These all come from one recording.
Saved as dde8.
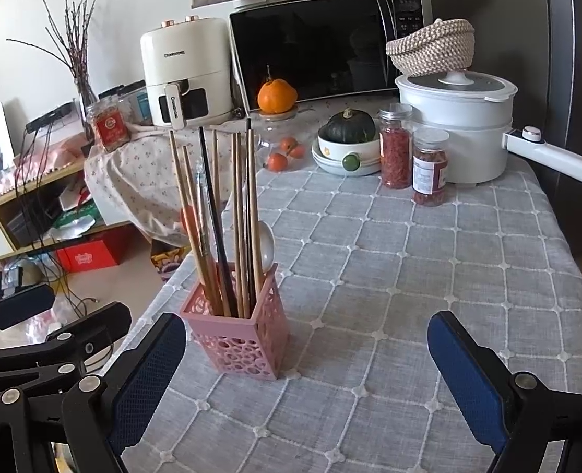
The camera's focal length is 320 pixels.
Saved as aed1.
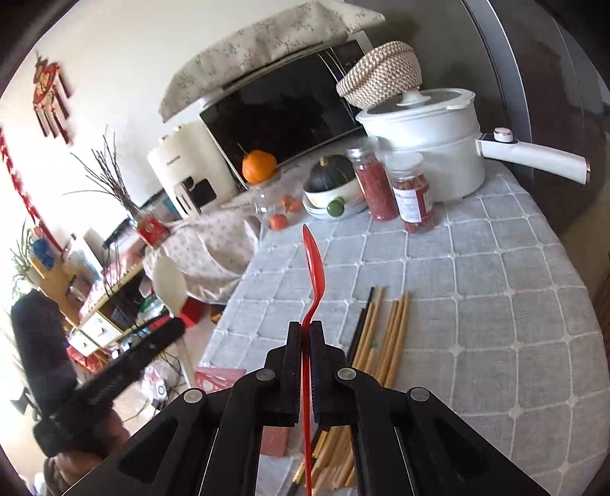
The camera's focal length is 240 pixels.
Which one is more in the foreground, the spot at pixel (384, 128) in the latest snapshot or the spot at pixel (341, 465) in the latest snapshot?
spot at pixel (341, 465) in the latest snapshot
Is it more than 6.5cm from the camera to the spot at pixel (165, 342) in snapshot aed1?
yes
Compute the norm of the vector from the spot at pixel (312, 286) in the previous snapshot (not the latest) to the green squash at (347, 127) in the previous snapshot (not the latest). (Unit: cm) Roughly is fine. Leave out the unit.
34
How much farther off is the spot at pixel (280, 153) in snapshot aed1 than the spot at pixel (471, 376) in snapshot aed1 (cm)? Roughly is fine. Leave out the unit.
38
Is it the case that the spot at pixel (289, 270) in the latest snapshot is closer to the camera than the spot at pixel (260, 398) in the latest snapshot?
no
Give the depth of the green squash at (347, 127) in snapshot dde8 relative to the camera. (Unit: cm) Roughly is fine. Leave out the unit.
59
